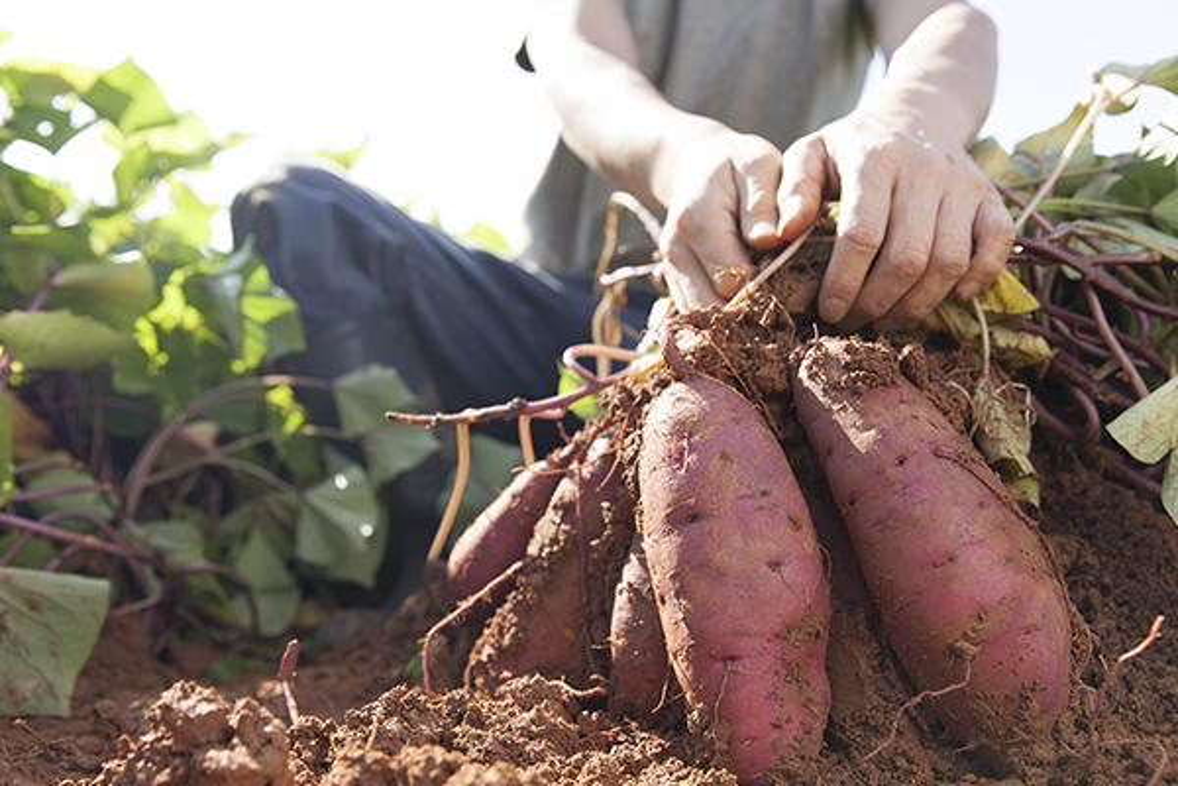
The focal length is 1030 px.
the vine stem seen at (448, 511) or the sweet potato seen at (939, 547) nearer camera: The sweet potato
object length the sweet potato seen at (939, 547): 0.186 m
